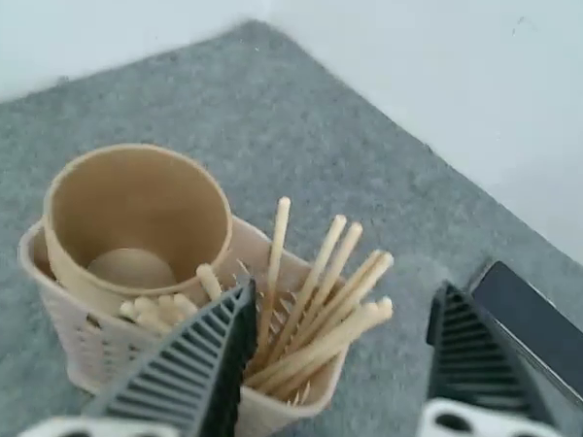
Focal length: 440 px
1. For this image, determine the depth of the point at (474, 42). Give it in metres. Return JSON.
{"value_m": 0.496}
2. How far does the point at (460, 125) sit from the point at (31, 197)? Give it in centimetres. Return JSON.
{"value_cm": 47.7}
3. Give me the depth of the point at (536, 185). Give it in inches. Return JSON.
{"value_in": 21.4}
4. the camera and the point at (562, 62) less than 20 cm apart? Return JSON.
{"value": false}
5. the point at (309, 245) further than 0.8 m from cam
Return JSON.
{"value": false}
